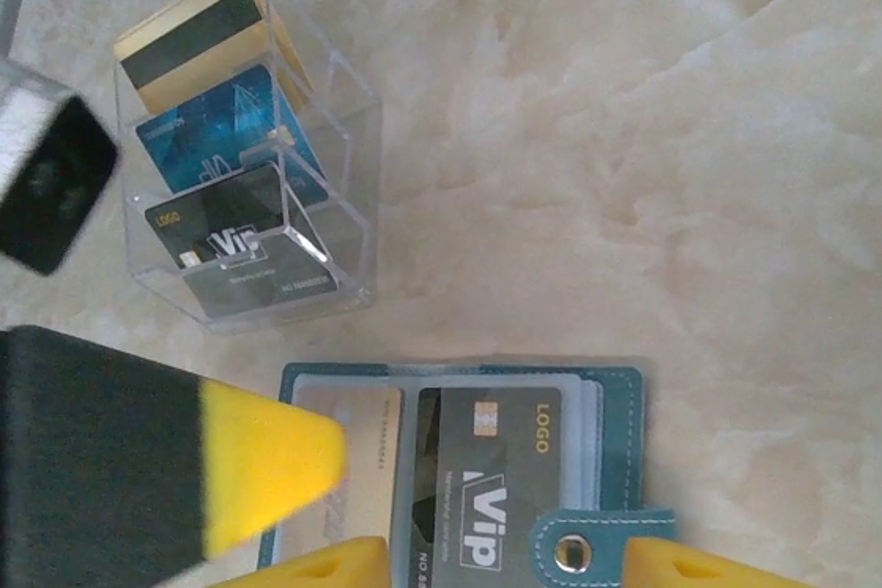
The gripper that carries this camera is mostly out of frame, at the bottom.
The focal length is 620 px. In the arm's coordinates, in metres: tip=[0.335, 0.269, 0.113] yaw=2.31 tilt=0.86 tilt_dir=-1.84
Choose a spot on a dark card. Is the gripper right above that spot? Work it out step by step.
Dark card: at (237, 234)
Going straight down, the gripper lands at: (691, 529)
Gap right in the image ≈ -0.167 m
Gap up in the image ≈ 0.115 m
Image right, in the arm's axes = (cos(yaw), sin(yaw)) = (cos(2.31), sin(2.31)) = (-0.674, 0.739)
Image up, in the arm's axes = (-sin(yaw), cos(yaw)) = (-0.739, -0.674)
Move = gap right * image right + gap up * image up = -0.167 * (-0.674, 0.739) + 0.115 * (-0.739, -0.674) = (0.028, -0.201) m
Goal = tip + move = (0.335, 0.269) + (0.028, -0.201) = (0.363, 0.068) m
Length of the move = sqrt(0.028^2 + (-0.201)^2) = 0.203 m
Lined up (within 0.02 m)? 0.203 >= 0.02, so no
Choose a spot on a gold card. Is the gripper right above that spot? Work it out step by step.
Gold card: at (197, 37)
Going straight down, the gripper lands at: (691, 529)
Gap right in the image ≈ -0.165 m
Gap up in the image ≈ 0.190 m
Image right, in the arm's axes = (cos(yaw), sin(yaw)) = (cos(2.31), sin(2.31)) = (-0.674, 0.739)
Image up, in the arm's axes = (-sin(yaw), cos(yaw)) = (-0.739, -0.674)
Move = gap right * image right + gap up * image up = -0.165 * (-0.674, 0.739) + 0.190 * (-0.739, -0.674) = (-0.029, -0.250) m
Goal = tip + move = (0.335, 0.269) + (-0.029, -0.250) = (0.306, 0.019) m
Length of the move = sqrt((-0.029)^2 + (-0.250)^2) = 0.252 m
Lined up (within 0.02 m)? 0.252 >= 0.02, so no
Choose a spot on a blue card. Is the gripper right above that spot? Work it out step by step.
Blue card: at (221, 131)
Going straight down, the gripper lands at: (691, 529)
Gap right in the image ≈ -0.164 m
Gap up in the image ≈ 0.153 m
Image right, in the arm's axes = (cos(yaw), sin(yaw)) = (cos(2.31), sin(2.31)) = (-0.674, 0.739)
Image up, in the arm's axes = (-sin(yaw), cos(yaw)) = (-0.739, -0.674)
Move = gap right * image right + gap up * image up = -0.164 * (-0.674, 0.739) + 0.153 * (-0.739, -0.674) = (-0.003, -0.224) m
Goal = tip + move = (0.335, 0.269) + (-0.003, -0.224) = (0.332, 0.045) m
Length of the move = sqrt((-0.003)^2 + (-0.224)^2) = 0.224 m
Lined up (within 0.02 m)? 0.224 >= 0.02, so no
